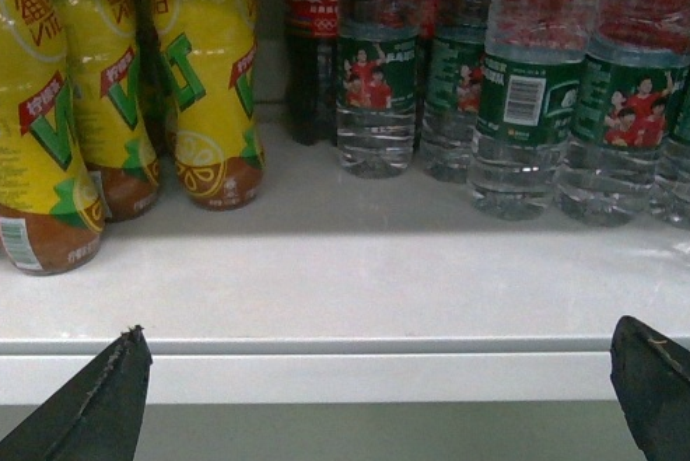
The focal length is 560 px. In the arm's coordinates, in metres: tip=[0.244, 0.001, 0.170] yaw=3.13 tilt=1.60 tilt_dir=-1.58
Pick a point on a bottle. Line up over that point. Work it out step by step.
Bottle: at (0, 60)
Spot straight below the gripper: below the picture
Gap right in the picture: about -0.172 m
Gap up in the picture: about 0.211 m
Picture right, in the arm's axes = (cos(yaw), sin(yaw)) = (cos(3.13), sin(3.13)) = (-1.000, 0.012)
Picture up, in the arm's axes = (-sin(yaw), cos(yaw)) = (-0.012, -1.000)
Move = gap right * picture right + gap up * picture up = -0.172 * (-1.000, 0.012) + 0.211 * (-0.012, -1.000) = (0.169, -0.213) m
New position = tip + move = (0.244, 0.001) + (0.169, -0.213) = (0.413, -0.212) m
Length of the move = sqrt(0.169^2 + (-0.213)^2) = 0.272 m
Lined up to begin with (within 0.02 m)? 0.272 >= 0.02, so no
